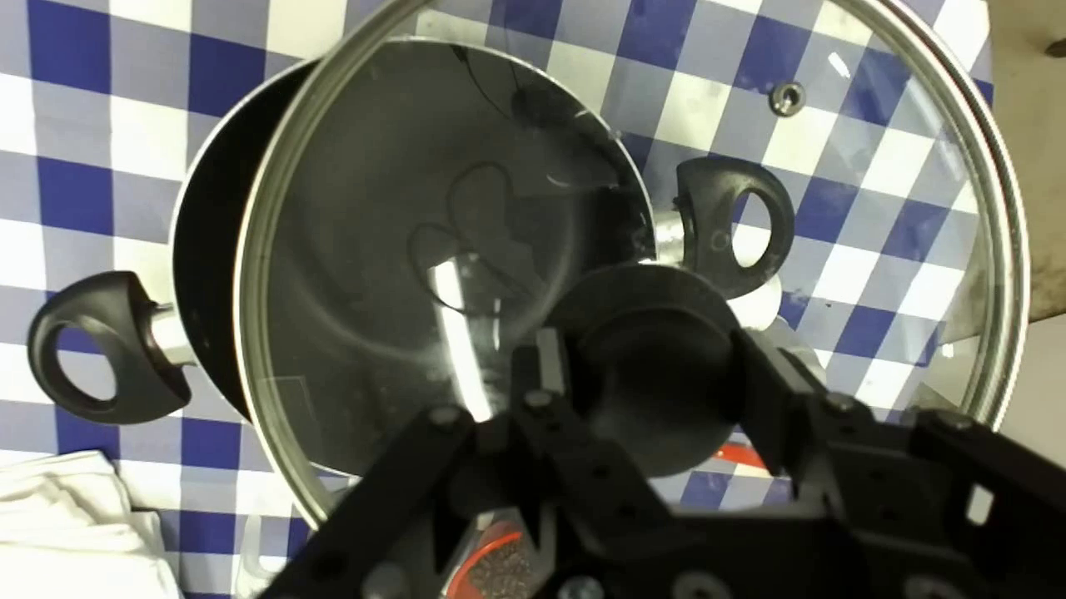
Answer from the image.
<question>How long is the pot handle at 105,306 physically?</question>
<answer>7.4 centimeters</answer>
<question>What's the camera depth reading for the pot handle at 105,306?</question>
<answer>28.9 centimeters</answer>
